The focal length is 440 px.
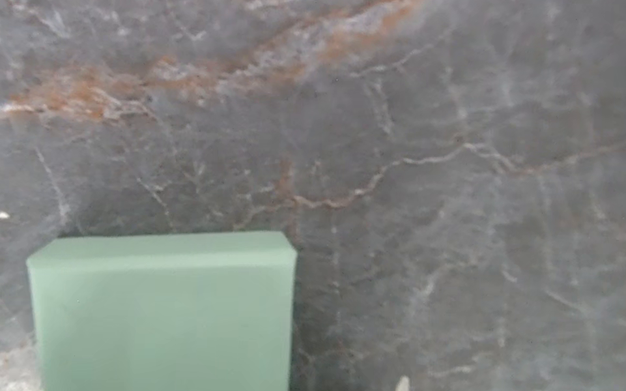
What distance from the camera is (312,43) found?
0.094 m

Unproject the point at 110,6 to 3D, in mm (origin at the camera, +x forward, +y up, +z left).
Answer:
(84, 37, 42)

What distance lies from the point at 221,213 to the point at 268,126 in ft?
0.067

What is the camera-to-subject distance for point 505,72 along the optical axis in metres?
0.103

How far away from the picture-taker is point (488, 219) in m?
0.107

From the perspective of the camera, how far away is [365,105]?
0.098 metres

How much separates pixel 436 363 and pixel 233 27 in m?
0.083

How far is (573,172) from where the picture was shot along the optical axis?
0.359 feet

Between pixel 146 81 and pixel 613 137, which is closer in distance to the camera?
pixel 146 81

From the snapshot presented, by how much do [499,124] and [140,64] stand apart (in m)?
0.077

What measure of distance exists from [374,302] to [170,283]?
0.155ft

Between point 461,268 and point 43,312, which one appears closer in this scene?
point 43,312

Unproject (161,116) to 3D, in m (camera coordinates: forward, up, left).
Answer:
(0.089, 0.016, 0.033)

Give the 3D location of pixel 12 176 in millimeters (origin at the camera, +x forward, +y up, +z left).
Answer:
(83, 4, 66)

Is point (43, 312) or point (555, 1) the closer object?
point (43, 312)

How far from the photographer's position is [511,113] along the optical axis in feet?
0.344

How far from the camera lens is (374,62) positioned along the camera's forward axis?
0.319 ft

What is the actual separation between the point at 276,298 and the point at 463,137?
5.2cm

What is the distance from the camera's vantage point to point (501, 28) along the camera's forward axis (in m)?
0.102

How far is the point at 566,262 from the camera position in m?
0.112

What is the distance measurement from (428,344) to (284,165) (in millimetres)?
50
